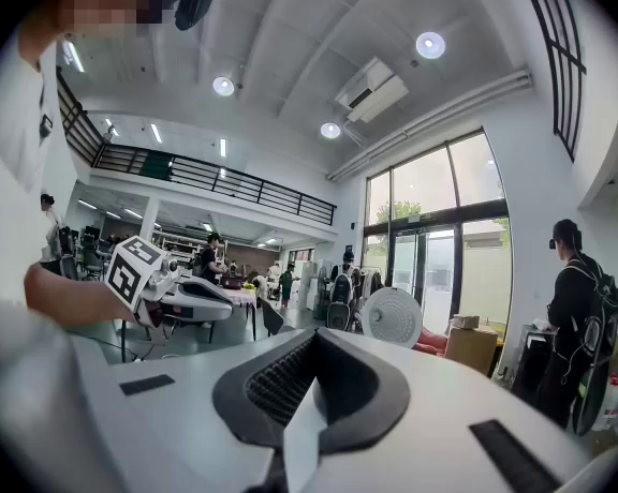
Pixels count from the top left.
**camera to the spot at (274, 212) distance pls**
around 430.8 cm

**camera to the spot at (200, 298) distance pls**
around 21.2 cm

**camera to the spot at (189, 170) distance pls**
around 370.6 cm

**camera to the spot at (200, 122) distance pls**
around 372.9 cm

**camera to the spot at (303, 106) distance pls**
around 391.4 cm

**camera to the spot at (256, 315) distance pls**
around 366.4 cm

